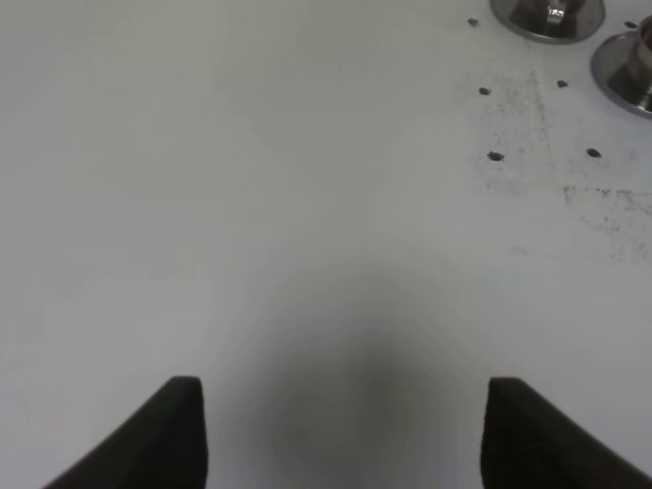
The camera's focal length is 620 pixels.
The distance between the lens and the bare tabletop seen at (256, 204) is 39.0 centimeters.
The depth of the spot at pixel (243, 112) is 43.6 centimeters.
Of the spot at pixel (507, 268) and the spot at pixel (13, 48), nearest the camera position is the spot at pixel (507, 268).
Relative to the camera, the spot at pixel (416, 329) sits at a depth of 34.4 centimeters.
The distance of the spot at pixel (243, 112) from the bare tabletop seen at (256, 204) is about 8.3 centimeters.
